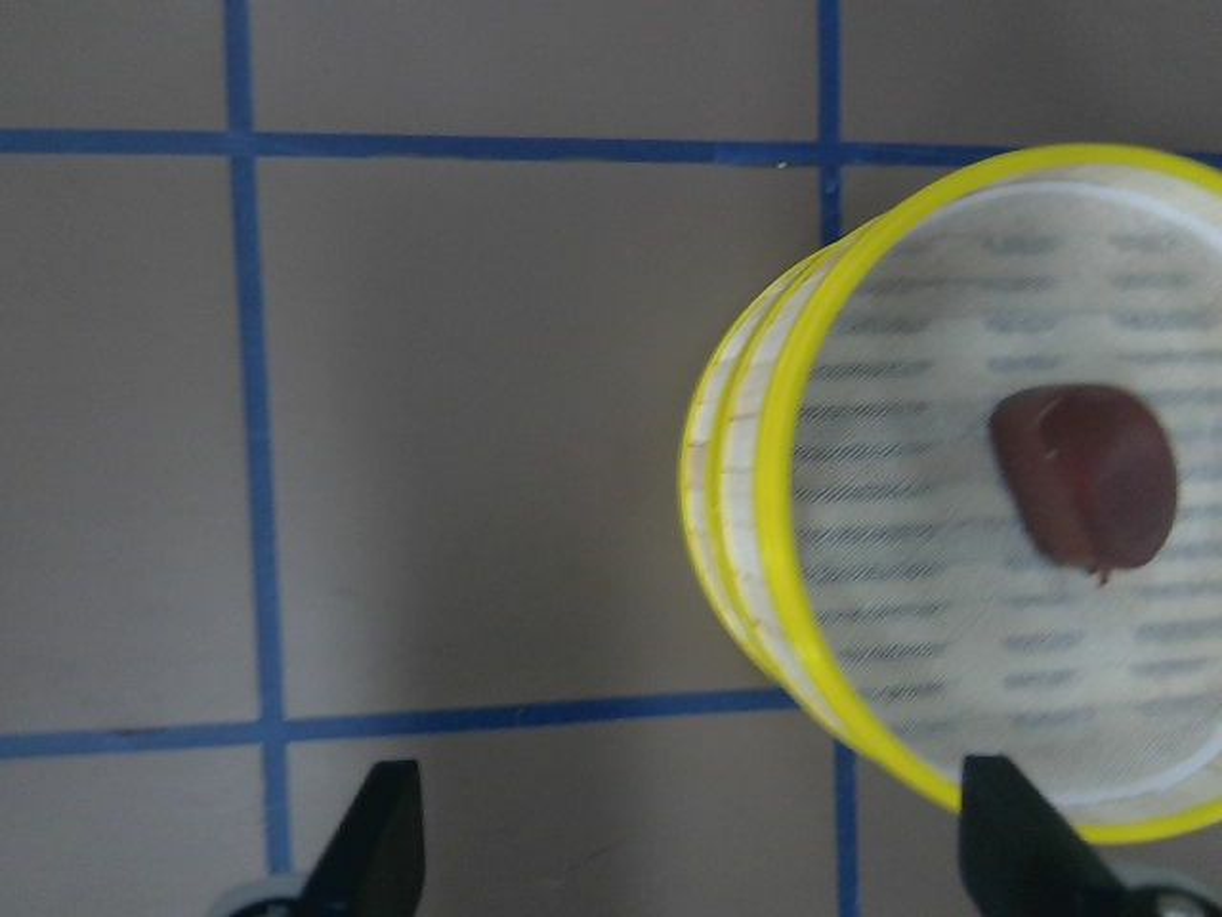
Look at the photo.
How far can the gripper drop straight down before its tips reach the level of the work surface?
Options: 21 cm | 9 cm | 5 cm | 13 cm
21 cm
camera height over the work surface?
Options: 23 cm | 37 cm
37 cm
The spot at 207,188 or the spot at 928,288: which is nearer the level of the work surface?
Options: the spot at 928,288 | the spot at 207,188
the spot at 207,188
